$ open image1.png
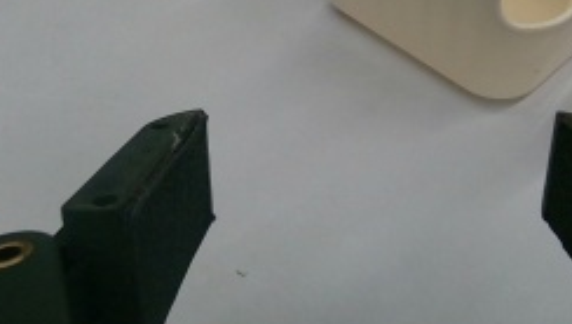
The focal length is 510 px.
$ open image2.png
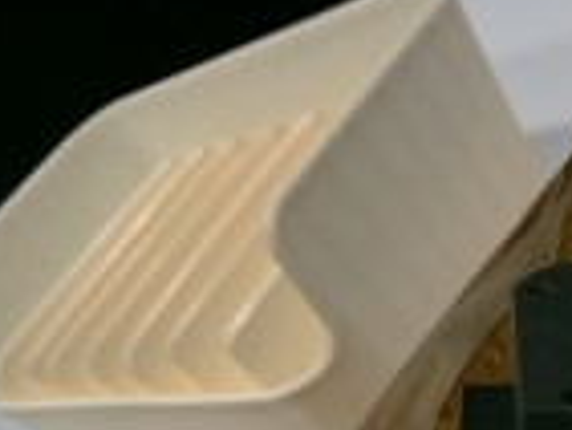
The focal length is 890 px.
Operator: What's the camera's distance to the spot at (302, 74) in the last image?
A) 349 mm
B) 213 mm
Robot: A
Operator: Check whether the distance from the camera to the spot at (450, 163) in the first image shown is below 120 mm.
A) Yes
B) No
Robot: B
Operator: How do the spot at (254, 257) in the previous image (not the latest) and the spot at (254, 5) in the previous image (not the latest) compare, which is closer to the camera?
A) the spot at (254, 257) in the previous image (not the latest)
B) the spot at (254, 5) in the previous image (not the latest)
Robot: A
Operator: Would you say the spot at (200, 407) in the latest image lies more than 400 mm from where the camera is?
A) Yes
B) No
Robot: B
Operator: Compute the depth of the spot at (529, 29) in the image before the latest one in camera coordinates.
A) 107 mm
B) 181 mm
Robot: B
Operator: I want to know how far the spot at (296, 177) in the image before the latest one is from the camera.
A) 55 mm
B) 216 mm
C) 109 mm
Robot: B
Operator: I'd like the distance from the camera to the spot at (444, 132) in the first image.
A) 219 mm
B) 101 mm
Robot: A
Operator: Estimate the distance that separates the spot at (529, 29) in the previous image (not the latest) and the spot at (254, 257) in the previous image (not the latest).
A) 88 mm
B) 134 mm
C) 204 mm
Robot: B
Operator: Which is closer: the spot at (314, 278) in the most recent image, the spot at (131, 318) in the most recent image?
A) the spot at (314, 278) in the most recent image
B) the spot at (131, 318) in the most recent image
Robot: A
